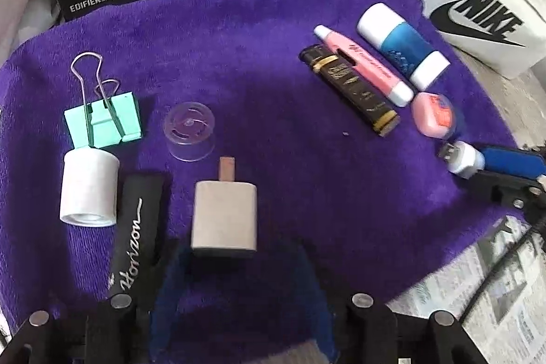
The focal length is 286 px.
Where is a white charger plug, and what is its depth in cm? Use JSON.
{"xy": [225, 218], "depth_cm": 11.3}
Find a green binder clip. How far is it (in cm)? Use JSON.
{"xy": [107, 125], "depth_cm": 14.3}
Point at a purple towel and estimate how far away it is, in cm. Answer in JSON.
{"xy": [269, 83], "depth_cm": 17.7}
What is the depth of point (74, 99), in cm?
16.0
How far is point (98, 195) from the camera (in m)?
0.115
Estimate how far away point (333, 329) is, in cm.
6.7
